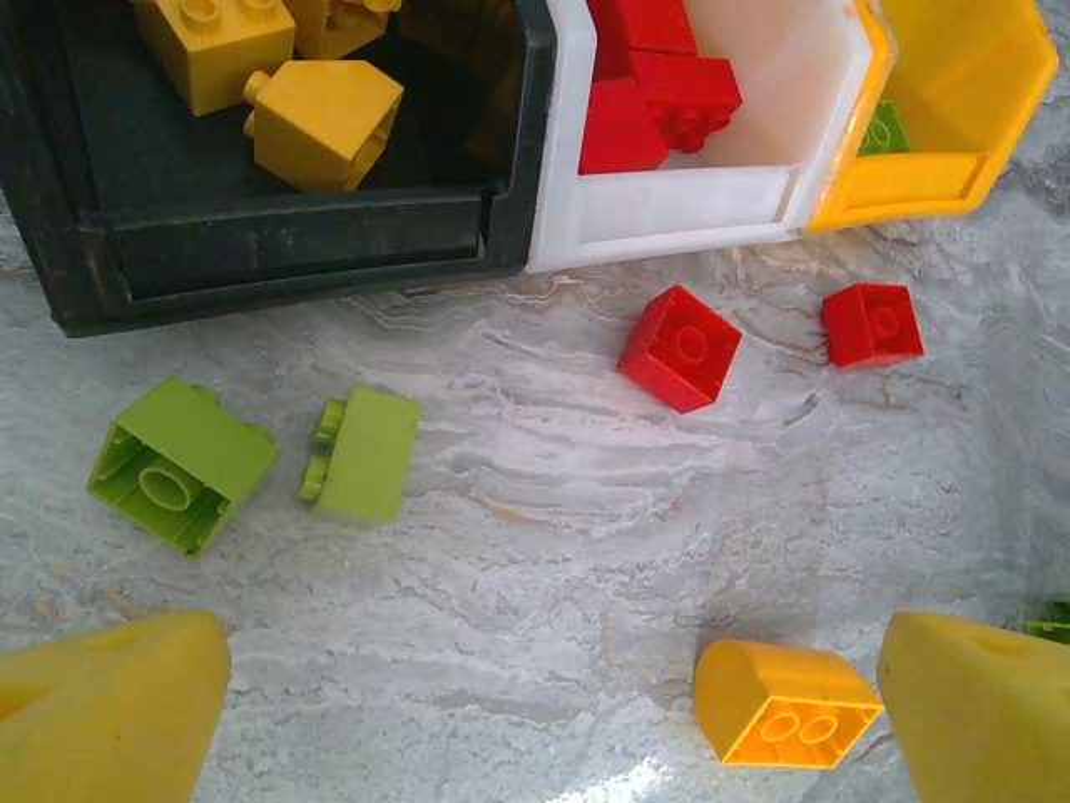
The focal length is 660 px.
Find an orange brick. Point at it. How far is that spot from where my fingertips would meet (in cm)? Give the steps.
Where the fingertips would meet: pixel (552, 649), depth: about 9.3 cm
Orange brick: pixel (786, 703), depth: about 20.1 cm
Ahead = object depth - fingertip depth = 20.1 - 9.3 = 10.8 cm
Right of the fingertips: about 7.4 cm
Down from the fingertips: about 5.8 cm
Total distance = sqrt(ahead^2 + right^2 + down^2) = sqrt(10.8^2 + 7.4^2 + 5.8^2) = 14.3 cm
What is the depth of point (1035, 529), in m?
0.316
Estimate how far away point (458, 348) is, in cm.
21.6
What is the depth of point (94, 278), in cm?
14.2
